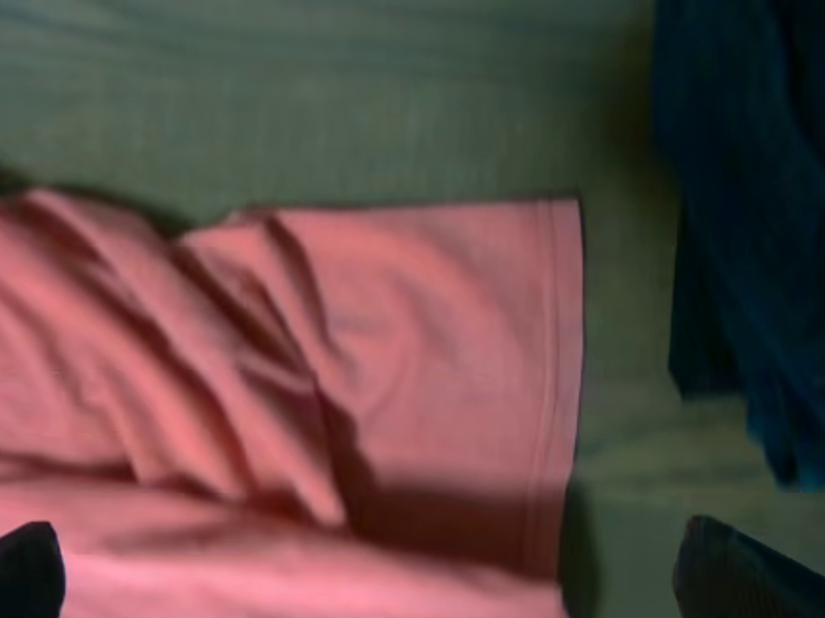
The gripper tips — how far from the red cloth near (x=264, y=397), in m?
0.190

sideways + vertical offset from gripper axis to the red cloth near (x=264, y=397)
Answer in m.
left 0.045 and down 0.067

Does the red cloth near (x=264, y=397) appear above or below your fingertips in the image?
above

